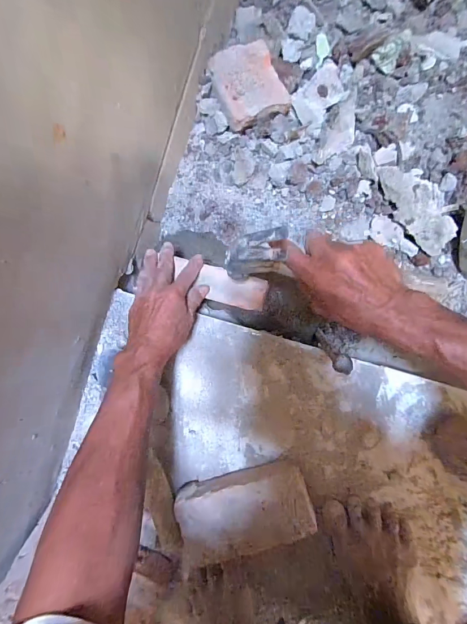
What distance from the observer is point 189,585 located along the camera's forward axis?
457 mm

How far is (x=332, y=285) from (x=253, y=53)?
0.40m

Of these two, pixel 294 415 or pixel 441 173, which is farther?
pixel 441 173

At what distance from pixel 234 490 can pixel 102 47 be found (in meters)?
0.50

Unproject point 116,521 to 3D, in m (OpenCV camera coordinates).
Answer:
(-0.094, 0.169, 0.259)

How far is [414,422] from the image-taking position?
16.77 inches

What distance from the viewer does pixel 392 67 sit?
1.628ft

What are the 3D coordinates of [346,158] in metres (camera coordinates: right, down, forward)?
(0.171, -0.233, 0.488)

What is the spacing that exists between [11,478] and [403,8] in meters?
0.85

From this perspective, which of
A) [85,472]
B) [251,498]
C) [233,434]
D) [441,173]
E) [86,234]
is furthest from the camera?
[441,173]

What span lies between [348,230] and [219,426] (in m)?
0.36

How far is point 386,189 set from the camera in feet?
1.57

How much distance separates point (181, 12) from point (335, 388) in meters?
0.51

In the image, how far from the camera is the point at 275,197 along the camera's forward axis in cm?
53.1

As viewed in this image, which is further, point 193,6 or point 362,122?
point 362,122

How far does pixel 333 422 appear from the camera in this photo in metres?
0.44

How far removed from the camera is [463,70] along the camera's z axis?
501mm

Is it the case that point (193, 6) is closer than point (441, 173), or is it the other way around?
point (193, 6)

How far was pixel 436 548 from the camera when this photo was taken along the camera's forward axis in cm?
43.0

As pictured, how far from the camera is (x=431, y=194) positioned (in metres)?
0.46

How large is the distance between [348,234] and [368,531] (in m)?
0.42

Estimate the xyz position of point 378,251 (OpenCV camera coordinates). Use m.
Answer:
(0.141, -0.059, 0.312)

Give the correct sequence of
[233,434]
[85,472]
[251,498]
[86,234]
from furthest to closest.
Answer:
[233,434] > [251,498] > [86,234] > [85,472]
